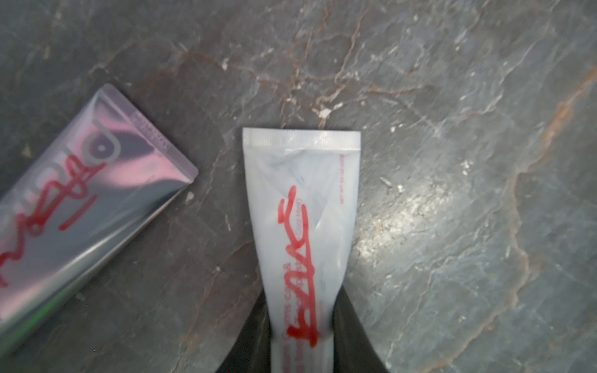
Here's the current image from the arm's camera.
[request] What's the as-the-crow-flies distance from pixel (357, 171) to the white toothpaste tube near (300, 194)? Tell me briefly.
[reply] The distance from pixel (357, 171) to the white toothpaste tube near (300, 194) is 2.6 centimeters.
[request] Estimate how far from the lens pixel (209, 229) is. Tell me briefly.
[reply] From where the picture was taken, pixel (209, 229) is about 9.6 centimeters away.
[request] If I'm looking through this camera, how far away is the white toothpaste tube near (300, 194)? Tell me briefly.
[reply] The white toothpaste tube near (300, 194) sits 8.4 centimeters from the camera.
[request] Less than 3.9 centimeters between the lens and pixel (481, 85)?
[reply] No
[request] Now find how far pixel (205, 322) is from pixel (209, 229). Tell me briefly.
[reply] As the crow flies, pixel (209, 229) to pixel (205, 322) is 4.2 centimeters.
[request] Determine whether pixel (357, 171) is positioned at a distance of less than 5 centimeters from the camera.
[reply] No
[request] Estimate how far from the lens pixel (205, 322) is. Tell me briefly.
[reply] Along the camera's viewing axis, pixel (205, 322) is 9.9 centimeters out.
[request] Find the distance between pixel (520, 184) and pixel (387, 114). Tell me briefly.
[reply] As the crow flies, pixel (520, 184) to pixel (387, 114) is 6.8 centimeters.
